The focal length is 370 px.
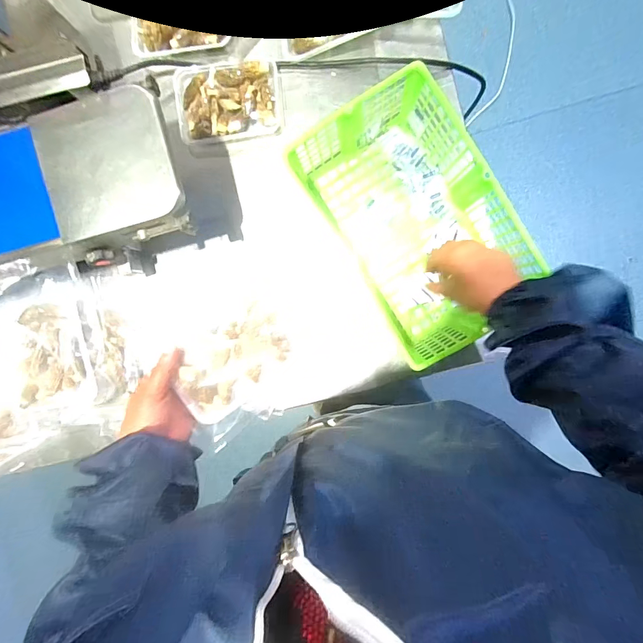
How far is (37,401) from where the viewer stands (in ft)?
1.813

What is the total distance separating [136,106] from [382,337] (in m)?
0.459

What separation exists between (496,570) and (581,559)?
3.9cm

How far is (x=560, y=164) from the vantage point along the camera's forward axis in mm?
1375

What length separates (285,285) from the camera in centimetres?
62.2

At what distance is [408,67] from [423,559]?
0.526 metres

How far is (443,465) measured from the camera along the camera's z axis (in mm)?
208

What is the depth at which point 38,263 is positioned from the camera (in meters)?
0.536

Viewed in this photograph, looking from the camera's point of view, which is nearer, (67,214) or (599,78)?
(67,214)

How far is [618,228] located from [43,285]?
5.540 feet

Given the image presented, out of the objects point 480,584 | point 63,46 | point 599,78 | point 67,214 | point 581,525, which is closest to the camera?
point 480,584

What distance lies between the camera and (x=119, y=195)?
1.447ft

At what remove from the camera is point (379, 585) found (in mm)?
156

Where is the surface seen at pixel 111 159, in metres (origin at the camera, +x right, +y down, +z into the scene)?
(-0.248, -0.192, 0.439)

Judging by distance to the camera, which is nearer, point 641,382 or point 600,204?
point 641,382

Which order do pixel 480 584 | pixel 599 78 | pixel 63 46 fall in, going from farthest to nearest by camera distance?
pixel 599 78, pixel 63 46, pixel 480 584

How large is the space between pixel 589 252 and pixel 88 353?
5.107 ft

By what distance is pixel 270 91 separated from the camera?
1.868 feet

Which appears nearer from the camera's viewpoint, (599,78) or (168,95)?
(168,95)

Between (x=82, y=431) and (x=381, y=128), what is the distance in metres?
0.694

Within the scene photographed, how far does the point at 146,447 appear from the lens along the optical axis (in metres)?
0.358

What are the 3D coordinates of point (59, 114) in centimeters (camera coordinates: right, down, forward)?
(-30.5, -24.2, 43.2)

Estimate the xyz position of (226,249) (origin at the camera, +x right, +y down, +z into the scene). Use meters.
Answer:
(-0.156, -0.117, 0.609)
